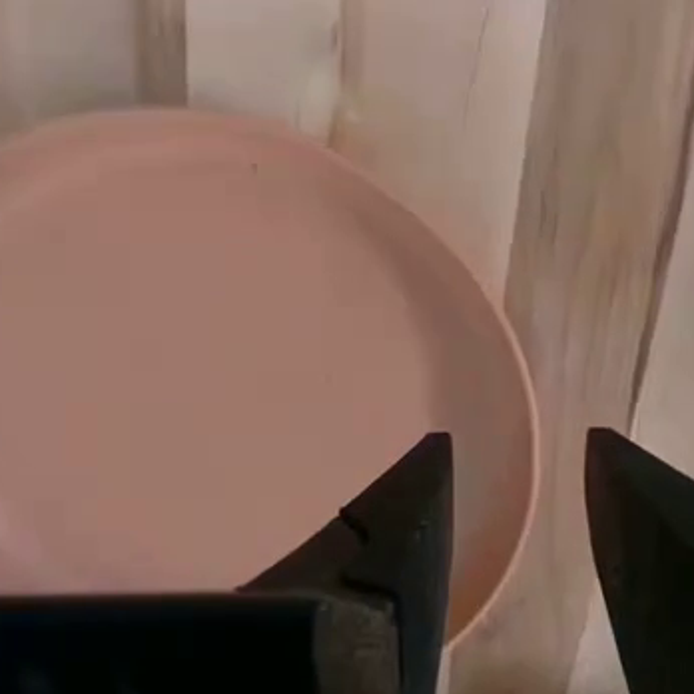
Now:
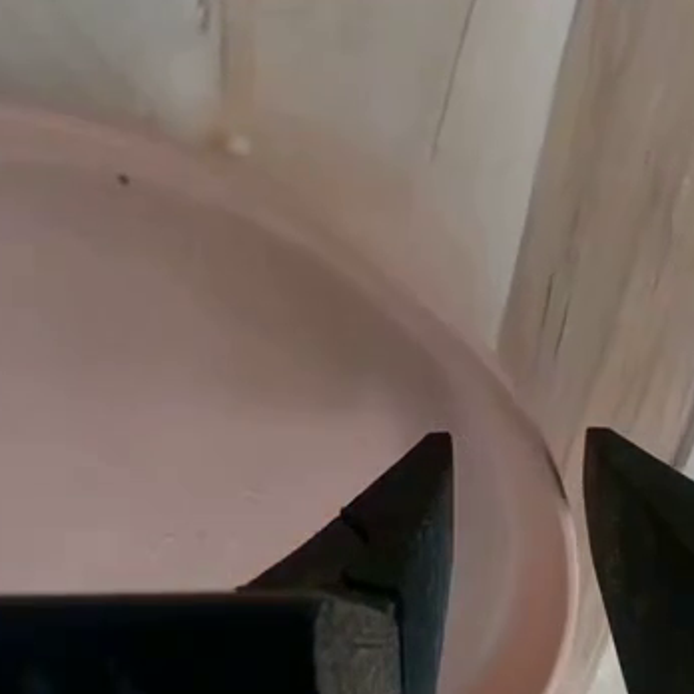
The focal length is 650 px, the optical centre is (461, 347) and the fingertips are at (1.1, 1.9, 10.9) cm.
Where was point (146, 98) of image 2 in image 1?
[294, 102]
